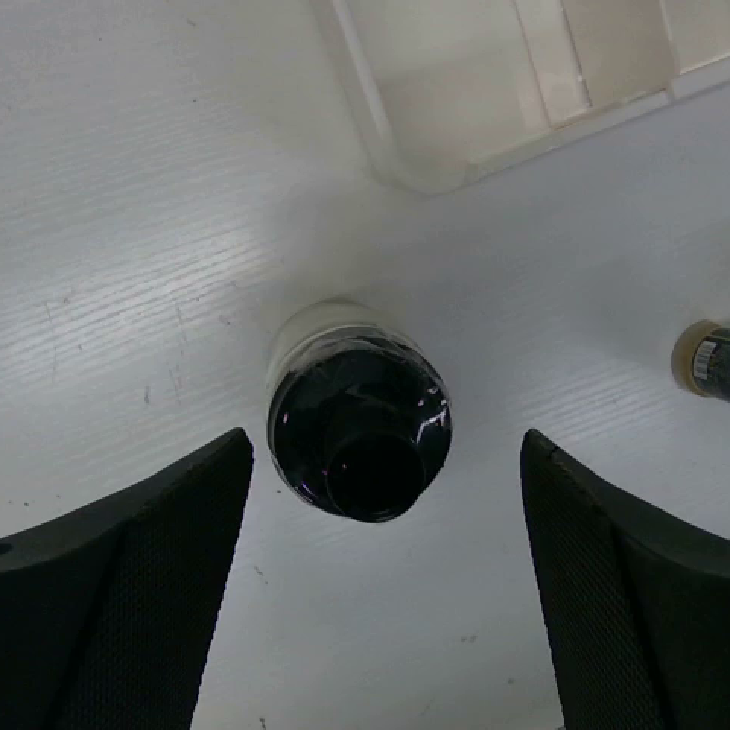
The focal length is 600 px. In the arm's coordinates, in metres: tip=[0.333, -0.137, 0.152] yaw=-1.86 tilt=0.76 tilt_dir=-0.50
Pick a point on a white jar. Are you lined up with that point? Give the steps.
White jar: pixel (362, 431)
Spot straight below the gripper: (378, 431)
Gap right in the image ≈ -0.004 m
Gap up in the image ≈ 0.000 m
Image right, in the arm's axes = (cos(yaw), sin(yaw)) = (cos(-1.86), sin(-1.86)) = (-0.285, -0.958)
Image up, in the arm's axes = (-sin(yaw), cos(yaw)) = (0.958, -0.285)
Move = gap right × image right + gap up × image up = -0.004 × (-0.285, -0.958) + 0.000 × (0.958, -0.285) = (0.001, 0.004) m
Target = tip + move = (0.333, -0.137) + (0.001, 0.004) = (0.334, -0.133) m
Length of the move = √(0.001² + 0.004²) = 0.004 m
Lined up (within 0.02 m)? 0.004 < 0.02, so yes
